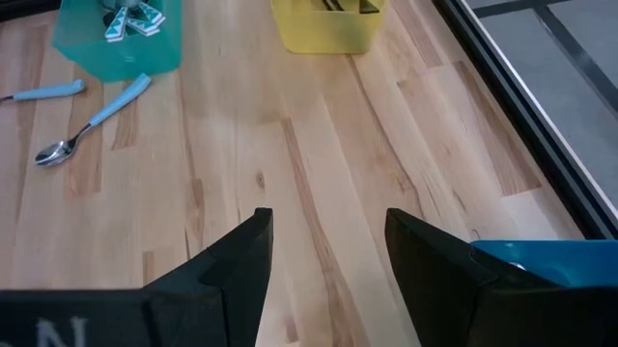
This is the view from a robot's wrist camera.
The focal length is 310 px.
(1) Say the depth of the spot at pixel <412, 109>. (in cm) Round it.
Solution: 35 cm
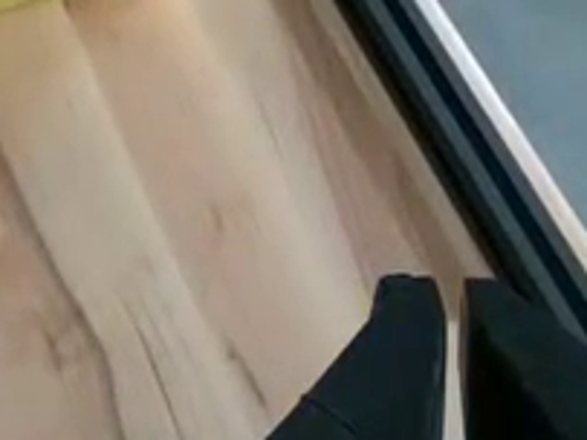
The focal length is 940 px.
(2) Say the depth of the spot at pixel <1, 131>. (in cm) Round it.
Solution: 31 cm
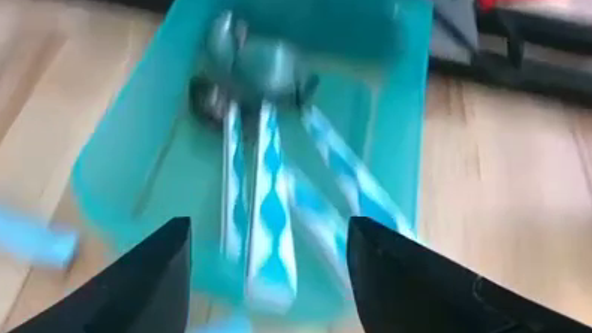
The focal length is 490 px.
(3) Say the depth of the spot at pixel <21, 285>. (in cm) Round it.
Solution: 20 cm
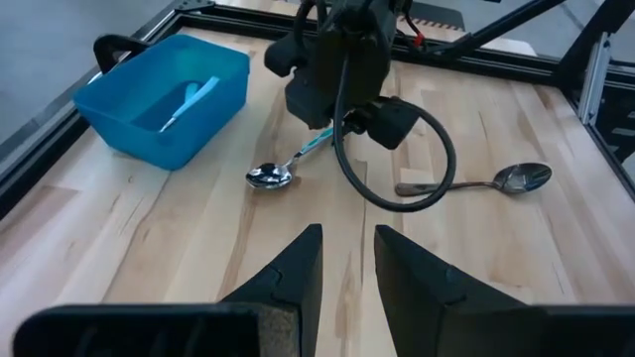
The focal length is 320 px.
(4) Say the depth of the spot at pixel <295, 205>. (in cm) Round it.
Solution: 36 cm
